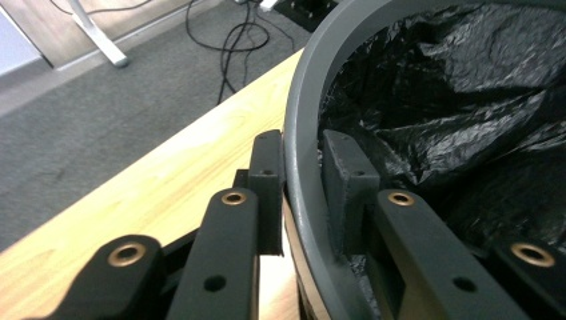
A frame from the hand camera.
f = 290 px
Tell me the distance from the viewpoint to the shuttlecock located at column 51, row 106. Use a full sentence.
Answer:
I can't answer that: there isn't a shuttlecock in the photo.
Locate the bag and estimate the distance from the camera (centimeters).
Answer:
column 467, row 100, 18.7 cm
